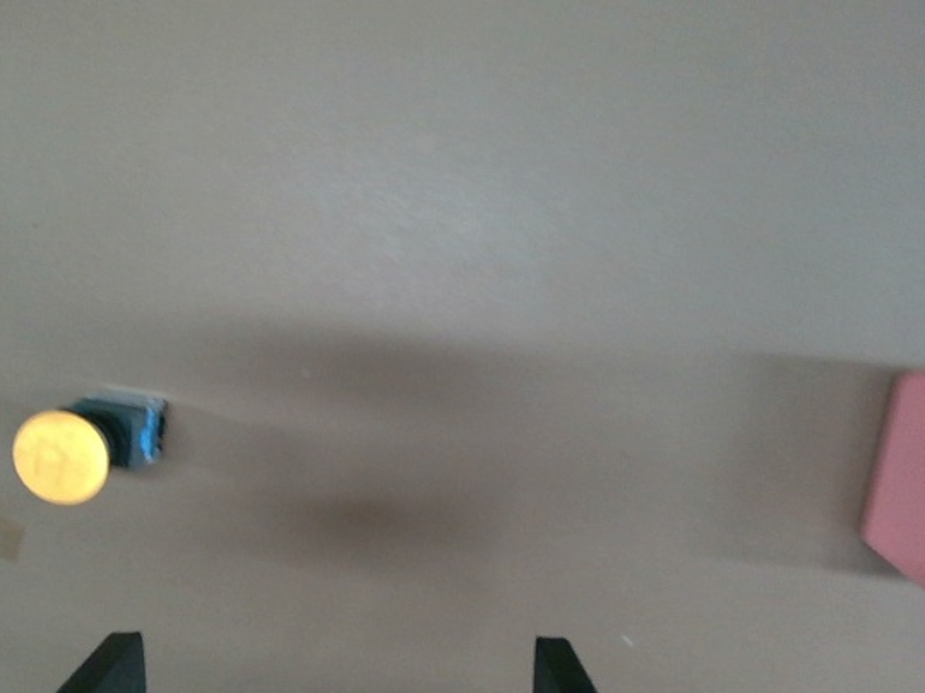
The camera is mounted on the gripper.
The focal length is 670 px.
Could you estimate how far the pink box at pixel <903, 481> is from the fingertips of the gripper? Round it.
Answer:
32 cm
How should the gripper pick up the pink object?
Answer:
Move right until it's fully in view, then close the jaws gently on opposite sides of it.
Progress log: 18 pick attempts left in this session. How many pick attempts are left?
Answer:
18 pick attempts
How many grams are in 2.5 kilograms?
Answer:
2,500 grams
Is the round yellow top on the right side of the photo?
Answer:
No, the round yellow top is on the left side.
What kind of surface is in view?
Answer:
It's a plain, smooth greyish surface with soft shadows across it.
